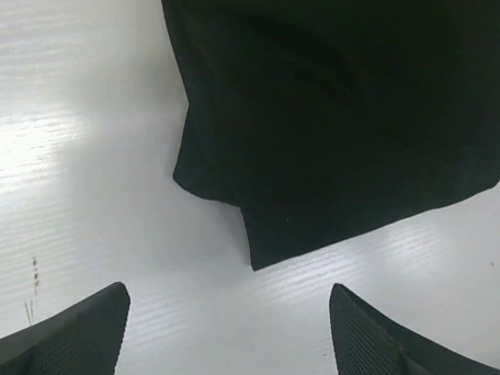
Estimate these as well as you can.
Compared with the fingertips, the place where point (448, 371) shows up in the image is lower.
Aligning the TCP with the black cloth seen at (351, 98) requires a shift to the right.
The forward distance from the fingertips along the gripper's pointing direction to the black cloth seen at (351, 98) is 15.1 cm.
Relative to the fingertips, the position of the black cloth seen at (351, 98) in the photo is higher.
